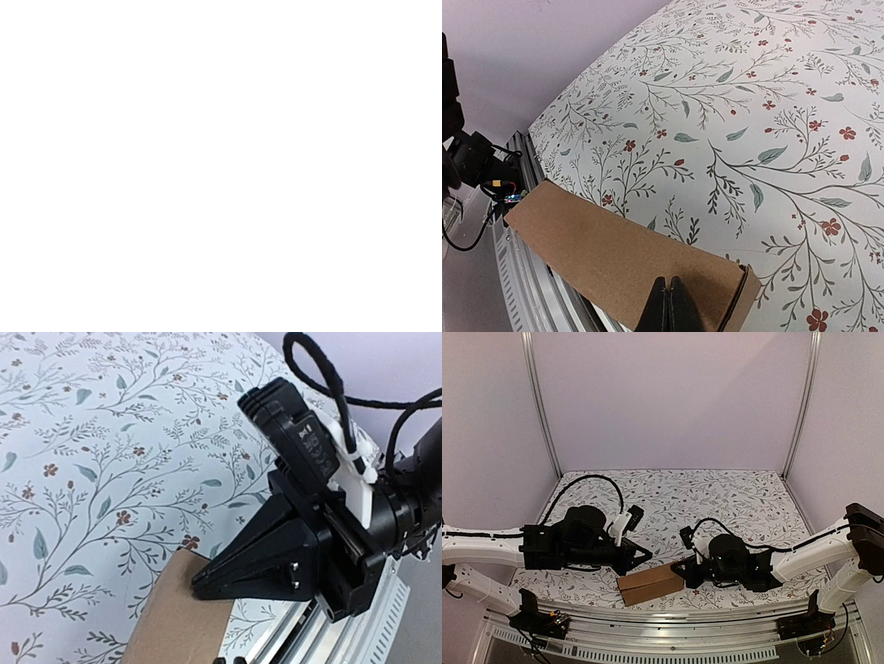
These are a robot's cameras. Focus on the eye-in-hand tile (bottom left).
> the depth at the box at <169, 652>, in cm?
16.9
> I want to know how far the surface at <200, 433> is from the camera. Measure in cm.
40.0
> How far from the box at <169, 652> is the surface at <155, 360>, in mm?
422
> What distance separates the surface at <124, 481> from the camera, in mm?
321
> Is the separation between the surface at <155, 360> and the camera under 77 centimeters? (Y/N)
Y
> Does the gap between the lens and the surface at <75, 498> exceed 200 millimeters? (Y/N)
Y
